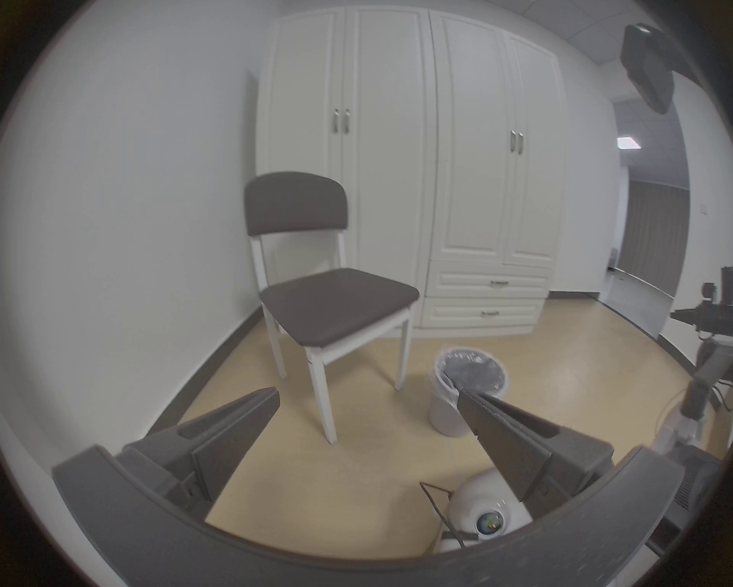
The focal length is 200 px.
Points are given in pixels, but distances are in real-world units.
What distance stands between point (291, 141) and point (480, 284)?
3.673 feet

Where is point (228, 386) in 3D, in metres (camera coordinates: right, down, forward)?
(-0.601, 0.403, 0.707)

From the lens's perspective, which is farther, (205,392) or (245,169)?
(245,169)

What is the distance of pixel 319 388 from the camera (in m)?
0.430

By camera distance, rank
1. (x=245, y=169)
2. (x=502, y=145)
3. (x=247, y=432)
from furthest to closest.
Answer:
(x=245, y=169) → (x=502, y=145) → (x=247, y=432)

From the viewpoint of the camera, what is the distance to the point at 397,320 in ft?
1.848

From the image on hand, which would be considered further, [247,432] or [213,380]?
[213,380]

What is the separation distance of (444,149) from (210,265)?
116.4 cm

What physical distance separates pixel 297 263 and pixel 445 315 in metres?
0.798

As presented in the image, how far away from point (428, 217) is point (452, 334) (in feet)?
2.159

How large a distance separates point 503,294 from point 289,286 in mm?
1045

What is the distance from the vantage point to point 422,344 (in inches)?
40.63

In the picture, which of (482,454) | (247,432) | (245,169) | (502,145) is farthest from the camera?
(245,169)

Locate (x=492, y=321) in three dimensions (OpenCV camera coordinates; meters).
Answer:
(0.728, 0.155, 1.018)

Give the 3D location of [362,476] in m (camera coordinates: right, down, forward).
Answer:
(-0.011, 0.523, 0.443)

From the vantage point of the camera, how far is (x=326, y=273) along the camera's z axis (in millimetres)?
726

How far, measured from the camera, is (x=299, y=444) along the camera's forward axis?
0.528 meters

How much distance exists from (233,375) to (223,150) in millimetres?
1107

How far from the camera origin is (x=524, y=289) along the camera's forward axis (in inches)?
36.39

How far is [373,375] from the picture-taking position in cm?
82.9

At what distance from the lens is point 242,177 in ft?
3.030

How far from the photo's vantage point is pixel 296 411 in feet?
2.114
